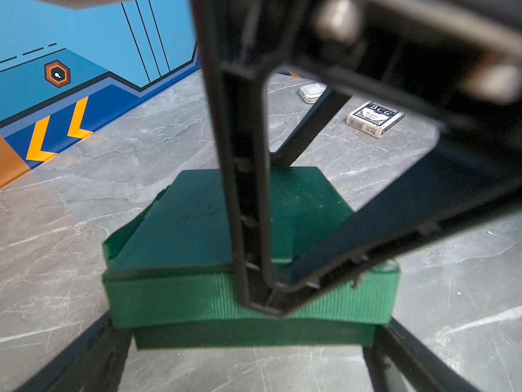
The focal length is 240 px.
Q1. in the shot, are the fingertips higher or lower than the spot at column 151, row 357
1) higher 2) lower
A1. 1

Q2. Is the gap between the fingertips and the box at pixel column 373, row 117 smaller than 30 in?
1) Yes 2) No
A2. 1

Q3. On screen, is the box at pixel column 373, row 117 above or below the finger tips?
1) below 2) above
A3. 2

